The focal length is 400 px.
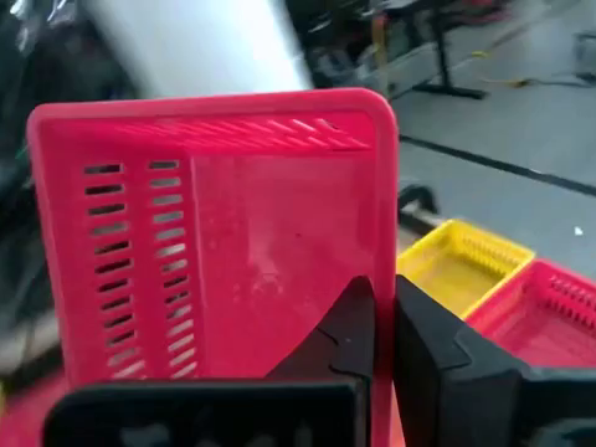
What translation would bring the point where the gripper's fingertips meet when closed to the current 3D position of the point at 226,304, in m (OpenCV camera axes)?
(-0.052, 0.016, 0.072)

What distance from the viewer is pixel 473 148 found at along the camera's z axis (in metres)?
2.345

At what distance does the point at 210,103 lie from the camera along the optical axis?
0.098 metres

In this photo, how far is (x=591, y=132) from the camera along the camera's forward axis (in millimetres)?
2088

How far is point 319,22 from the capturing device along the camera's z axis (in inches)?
84.18

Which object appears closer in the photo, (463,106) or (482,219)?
(482,219)

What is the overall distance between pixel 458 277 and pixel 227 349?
335mm

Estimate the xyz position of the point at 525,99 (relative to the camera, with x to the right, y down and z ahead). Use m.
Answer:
(1.557, -0.846, 2.615)

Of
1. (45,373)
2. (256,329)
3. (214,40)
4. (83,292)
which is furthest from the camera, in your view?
(45,373)

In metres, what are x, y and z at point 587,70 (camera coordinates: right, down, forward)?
(2.010, -1.068, 2.601)

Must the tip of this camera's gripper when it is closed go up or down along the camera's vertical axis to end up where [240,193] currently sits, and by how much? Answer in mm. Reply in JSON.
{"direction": "up", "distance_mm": 32}

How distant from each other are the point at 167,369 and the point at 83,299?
0.046 metres

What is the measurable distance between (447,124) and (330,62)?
1183 mm

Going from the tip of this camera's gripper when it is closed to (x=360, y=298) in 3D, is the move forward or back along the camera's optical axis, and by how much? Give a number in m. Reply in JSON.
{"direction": "back", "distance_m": 0.019}

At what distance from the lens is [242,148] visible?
0.157m

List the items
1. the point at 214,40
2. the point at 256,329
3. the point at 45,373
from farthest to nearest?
the point at 45,373, the point at 214,40, the point at 256,329

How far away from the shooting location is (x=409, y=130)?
9.204 feet

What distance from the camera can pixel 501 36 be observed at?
364.9cm

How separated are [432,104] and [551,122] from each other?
36.83 inches

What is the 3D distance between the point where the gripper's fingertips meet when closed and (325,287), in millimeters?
52

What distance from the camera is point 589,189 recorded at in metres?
1.750

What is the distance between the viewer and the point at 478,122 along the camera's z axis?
257.8 centimetres

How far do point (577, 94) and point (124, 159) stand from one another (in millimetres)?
3088

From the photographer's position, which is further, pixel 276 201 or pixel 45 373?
pixel 45 373

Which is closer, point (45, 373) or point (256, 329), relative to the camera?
point (256, 329)

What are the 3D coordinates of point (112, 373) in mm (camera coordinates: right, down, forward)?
(-67, 54, 154)

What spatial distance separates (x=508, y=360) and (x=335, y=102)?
58mm
